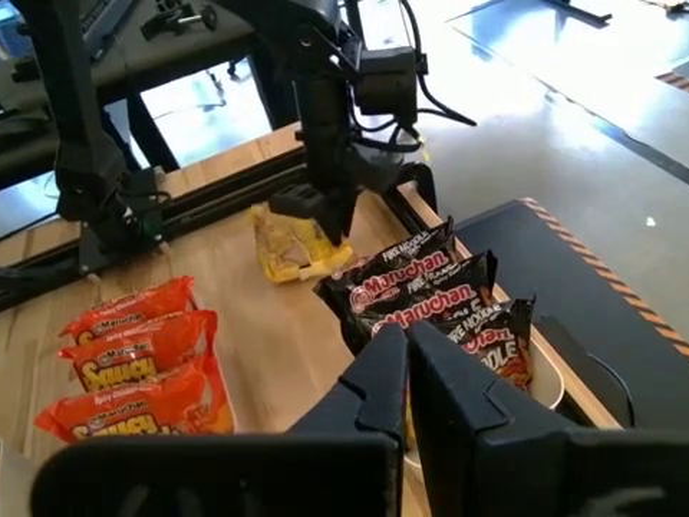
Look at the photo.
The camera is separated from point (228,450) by 36 mm.
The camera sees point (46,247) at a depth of 749 mm.
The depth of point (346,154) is 520 mm.
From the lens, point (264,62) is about 1584 mm away.
